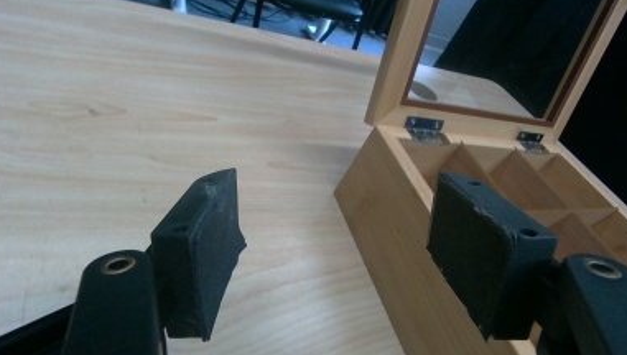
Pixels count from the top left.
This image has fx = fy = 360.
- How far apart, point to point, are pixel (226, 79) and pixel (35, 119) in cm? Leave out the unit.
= 16.9
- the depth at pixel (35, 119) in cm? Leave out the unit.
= 24.2
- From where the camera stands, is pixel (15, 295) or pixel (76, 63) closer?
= pixel (15, 295)
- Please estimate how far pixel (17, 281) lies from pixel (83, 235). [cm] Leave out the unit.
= 3.7
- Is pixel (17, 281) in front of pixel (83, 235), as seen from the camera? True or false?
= true
